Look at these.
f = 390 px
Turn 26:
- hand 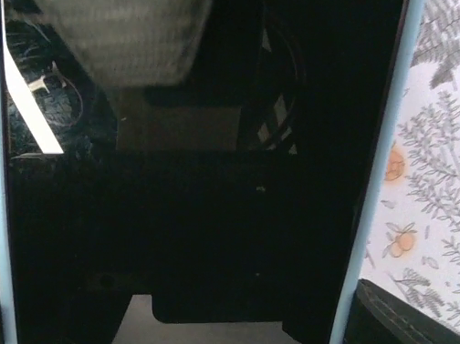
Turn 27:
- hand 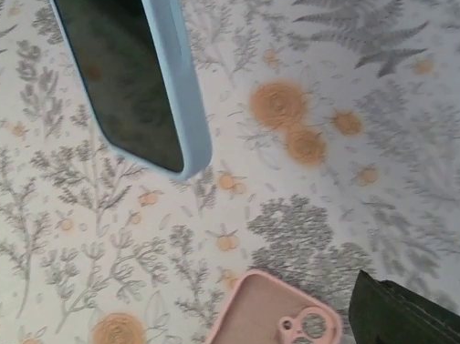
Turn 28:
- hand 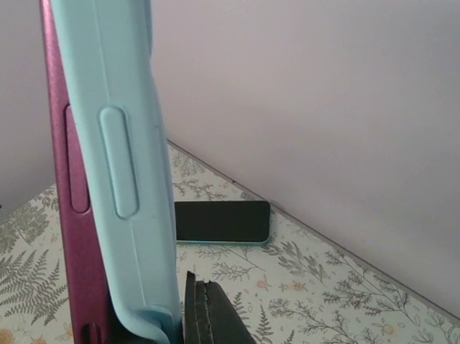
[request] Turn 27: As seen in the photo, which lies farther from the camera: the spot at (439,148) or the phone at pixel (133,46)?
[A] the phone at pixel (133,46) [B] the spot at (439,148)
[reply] B
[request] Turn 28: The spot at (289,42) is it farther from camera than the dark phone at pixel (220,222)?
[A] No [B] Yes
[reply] A
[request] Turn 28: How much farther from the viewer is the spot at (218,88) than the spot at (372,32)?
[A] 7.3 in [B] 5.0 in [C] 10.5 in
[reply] A
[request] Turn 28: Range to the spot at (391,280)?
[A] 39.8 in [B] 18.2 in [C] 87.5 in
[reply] B
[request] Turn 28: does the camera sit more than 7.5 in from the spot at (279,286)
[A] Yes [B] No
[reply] A
